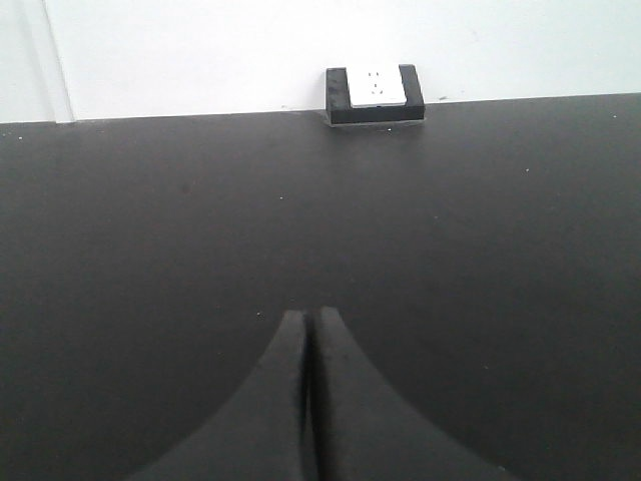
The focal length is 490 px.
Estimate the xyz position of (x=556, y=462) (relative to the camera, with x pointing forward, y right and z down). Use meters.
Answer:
(0.255, 0.127, 0.126)

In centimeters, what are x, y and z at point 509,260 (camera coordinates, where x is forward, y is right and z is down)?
(42.1, 17.0, 3.6)

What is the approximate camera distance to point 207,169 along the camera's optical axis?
625 millimetres

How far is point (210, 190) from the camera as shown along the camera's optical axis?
0.568 m

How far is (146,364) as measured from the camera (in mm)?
326

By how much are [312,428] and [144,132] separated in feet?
2.359

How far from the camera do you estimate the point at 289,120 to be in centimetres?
79.6

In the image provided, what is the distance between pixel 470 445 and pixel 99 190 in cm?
47.8

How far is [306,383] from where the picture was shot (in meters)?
0.097

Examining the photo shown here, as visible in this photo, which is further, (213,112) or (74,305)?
(213,112)

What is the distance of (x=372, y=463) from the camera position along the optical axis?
7.0 centimetres

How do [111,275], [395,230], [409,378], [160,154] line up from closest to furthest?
1. [409,378]
2. [111,275]
3. [395,230]
4. [160,154]

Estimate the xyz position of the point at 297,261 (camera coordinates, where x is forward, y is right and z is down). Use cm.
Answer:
(43.2, -0.9, 3.8)

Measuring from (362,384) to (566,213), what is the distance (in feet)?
1.547

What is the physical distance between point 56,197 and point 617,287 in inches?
21.95

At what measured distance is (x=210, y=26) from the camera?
0.776 metres

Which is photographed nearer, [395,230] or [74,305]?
[74,305]

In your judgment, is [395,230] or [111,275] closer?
[111,275]

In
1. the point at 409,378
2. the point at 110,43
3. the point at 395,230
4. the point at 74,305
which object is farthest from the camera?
the point at 110,43

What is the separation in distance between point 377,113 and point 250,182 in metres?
0.278

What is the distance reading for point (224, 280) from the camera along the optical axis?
0.409 metres

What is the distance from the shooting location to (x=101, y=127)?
79.6cm

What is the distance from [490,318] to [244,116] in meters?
0.574
